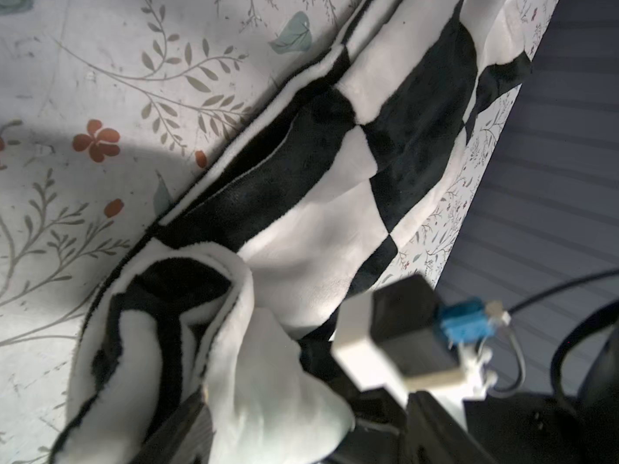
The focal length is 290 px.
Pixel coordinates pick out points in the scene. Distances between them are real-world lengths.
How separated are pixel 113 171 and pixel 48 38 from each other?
49 millimetres

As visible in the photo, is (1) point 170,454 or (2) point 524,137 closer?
(1) point 170,454

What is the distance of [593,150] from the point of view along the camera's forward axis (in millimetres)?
529

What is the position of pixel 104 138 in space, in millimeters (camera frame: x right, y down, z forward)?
(-89, -38, 127)

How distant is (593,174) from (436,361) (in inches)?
24.90

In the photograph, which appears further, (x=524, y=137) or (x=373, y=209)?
(x=524, y=137)

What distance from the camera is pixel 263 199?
0.172 metres

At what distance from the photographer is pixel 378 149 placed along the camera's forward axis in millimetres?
226

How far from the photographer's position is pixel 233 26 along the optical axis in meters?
0.150

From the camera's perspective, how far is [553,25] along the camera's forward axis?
0.564m

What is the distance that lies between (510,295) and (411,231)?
393 mm

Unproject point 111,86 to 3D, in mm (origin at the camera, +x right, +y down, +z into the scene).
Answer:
(-83, -57, 123)

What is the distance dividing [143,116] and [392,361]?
0.149 metres

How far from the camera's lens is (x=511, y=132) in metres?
0.604

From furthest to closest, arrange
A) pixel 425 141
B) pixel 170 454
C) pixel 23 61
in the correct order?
pixel 425 141 > pixel 23 61 > pixel 170 454

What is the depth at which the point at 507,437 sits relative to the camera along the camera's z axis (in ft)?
0.460

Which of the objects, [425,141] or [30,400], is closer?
[30,400]

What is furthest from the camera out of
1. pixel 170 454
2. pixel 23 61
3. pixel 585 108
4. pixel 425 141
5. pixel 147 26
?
pixel 585 108

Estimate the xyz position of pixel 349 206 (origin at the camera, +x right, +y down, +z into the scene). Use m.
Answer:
(0.034, -0.020, 0.254)

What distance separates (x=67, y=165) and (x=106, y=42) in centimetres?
4.9

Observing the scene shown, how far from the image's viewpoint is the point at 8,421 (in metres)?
0.139

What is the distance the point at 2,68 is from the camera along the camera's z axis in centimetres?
10.0

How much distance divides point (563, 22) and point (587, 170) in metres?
0.261
